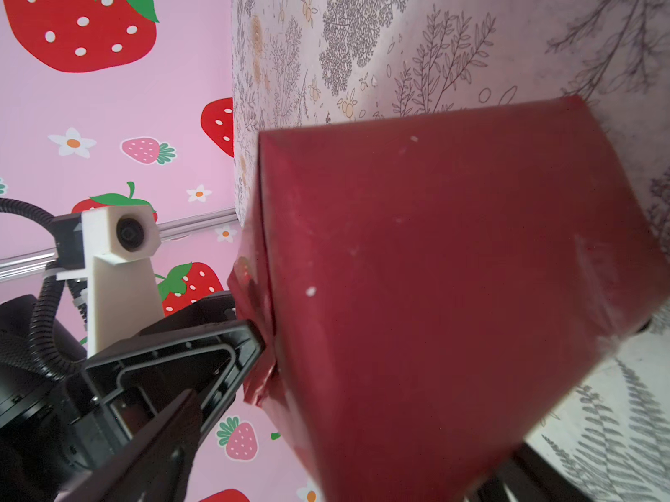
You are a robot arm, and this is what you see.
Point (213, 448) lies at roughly 59.4 centimeters from the camera.
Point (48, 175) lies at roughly 52.3 centimeters from the camera.
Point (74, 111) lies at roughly 45.9 centimeters from the camera.
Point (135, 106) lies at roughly 49.6 centimeters from the camera.
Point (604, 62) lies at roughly 10.3 centimeters from the camera.
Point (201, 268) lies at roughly 76.2 centimeters from the camera.
